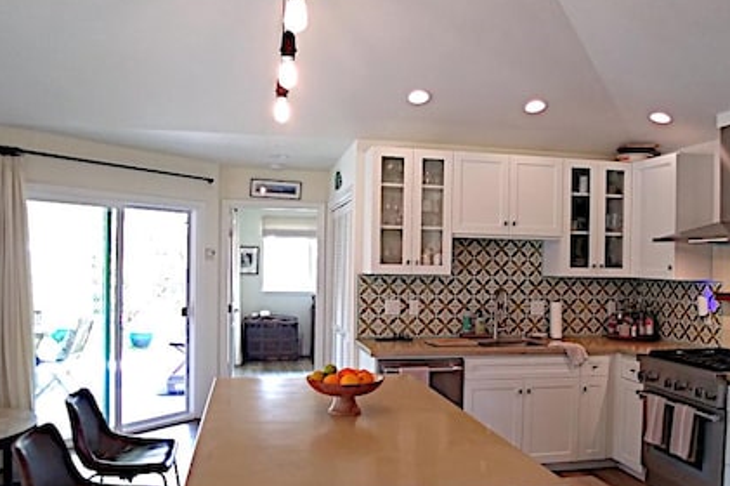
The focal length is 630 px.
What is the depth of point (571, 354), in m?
4.391
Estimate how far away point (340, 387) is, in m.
2.385
